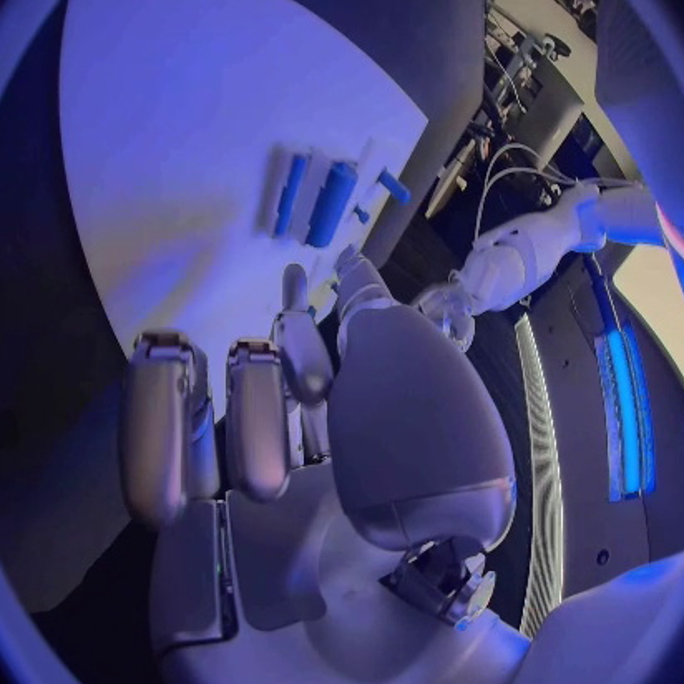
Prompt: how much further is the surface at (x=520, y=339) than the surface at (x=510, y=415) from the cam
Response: Approx. 95 cm

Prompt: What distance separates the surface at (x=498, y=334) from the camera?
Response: Approx. 233 cm

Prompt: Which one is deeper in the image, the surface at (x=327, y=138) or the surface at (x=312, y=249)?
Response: The surface at (x=312, y=249)

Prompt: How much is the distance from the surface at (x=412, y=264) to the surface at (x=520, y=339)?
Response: Approx. 224 cm

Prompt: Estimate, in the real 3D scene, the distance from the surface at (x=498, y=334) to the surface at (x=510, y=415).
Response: Approx. 97 cm

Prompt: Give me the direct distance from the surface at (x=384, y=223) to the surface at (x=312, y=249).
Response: Approx. 28 cm

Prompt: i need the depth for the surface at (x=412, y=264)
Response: Approx. 176 cm

